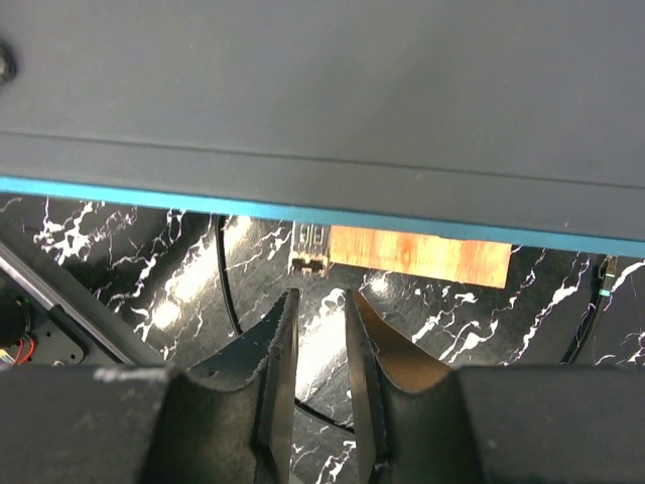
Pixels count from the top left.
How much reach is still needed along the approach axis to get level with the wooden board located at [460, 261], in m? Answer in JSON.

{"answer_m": 0.177}

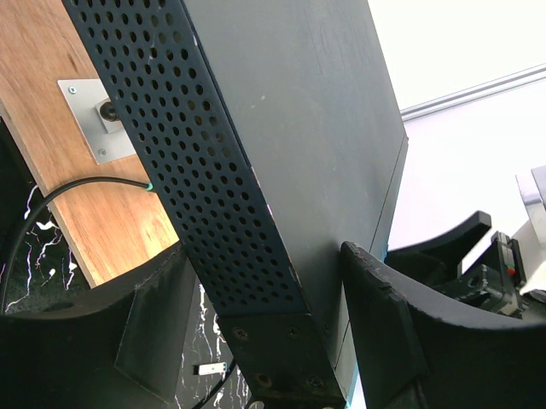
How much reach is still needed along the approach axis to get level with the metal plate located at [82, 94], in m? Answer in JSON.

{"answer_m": 0.267}

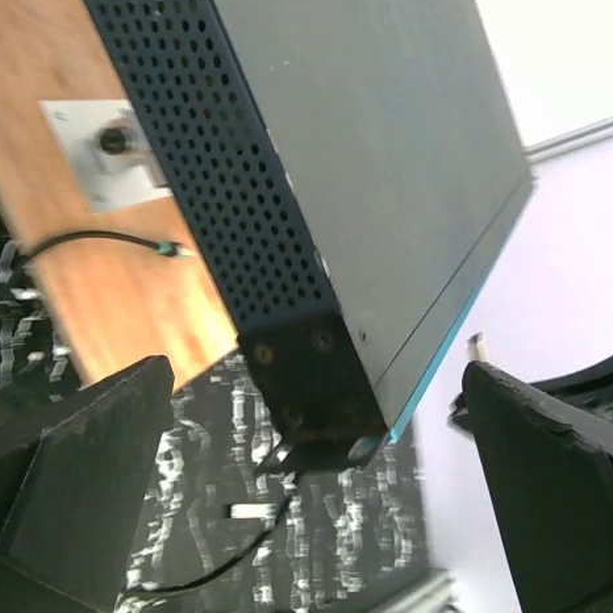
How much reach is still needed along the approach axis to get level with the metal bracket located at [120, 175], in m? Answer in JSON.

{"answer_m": 0.309}

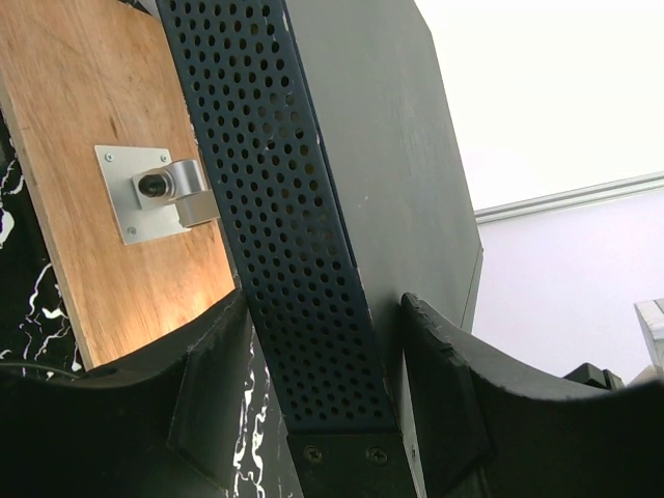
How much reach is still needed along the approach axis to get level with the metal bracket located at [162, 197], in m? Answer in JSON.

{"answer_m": 0.223}

